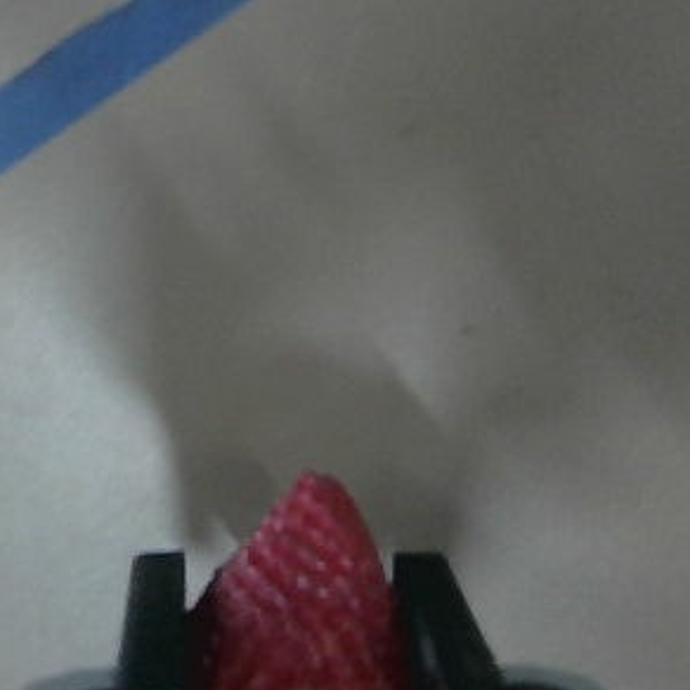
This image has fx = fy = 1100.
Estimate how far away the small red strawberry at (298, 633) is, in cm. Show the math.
Actual size: about 2.5 cm
Opposite edges: (191, 637), (397, 630)
Size in the image = sqrt((397 - 191)^2 + (637 - 630)^2) = 206 px
Distance = focal length * actual size / size in the image = 1100 * 2.5 / 206 = 13.3 cm
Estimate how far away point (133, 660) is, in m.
0.128
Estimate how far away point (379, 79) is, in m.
0.144
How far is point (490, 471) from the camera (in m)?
0.156
